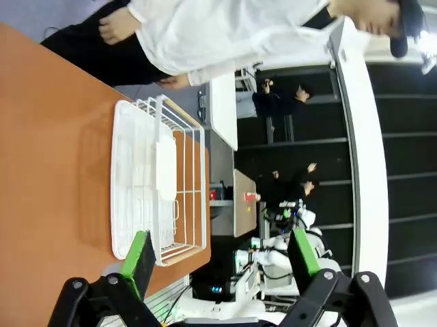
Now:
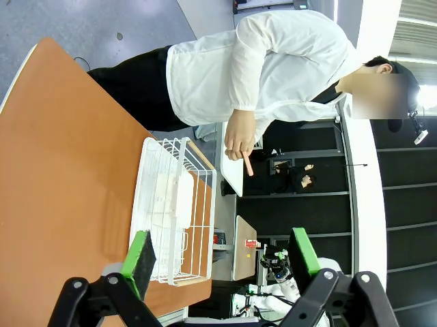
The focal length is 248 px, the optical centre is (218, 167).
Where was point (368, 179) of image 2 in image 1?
[367, 128]
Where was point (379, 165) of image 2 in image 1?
[378, 112]
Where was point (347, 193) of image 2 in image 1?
[346, 140]
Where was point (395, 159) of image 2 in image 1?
[394, 106]
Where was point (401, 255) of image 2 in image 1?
[402, 205]
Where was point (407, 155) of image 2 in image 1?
[408, 103]
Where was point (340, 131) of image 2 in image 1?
[336, 77]
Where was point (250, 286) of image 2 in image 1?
[253, 240]
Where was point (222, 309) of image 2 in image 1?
[225, 267]
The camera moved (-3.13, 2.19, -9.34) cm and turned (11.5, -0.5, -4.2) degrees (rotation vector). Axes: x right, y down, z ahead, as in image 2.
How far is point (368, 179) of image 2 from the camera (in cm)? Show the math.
Same point in image 1: (367, 128)
Lens distortion: too large to triangulate
Depth ≈ 358.3 cm
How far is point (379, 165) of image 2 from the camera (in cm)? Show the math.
Same point in image 1: (378, 112)
Lens distortion: too large to triangulate
Depth ≈ 358.5 cm
